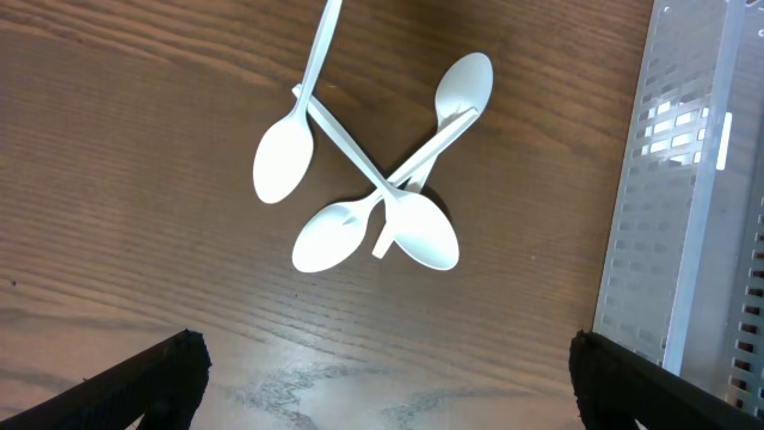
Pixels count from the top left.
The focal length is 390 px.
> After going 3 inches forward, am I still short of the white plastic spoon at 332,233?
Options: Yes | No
Yes
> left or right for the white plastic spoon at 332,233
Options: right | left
left
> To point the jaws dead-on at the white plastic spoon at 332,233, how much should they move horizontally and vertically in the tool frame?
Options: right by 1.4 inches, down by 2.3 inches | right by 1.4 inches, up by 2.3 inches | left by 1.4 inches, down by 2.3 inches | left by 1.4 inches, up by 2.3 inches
left by 1.4 inches, down by 2.3 inches
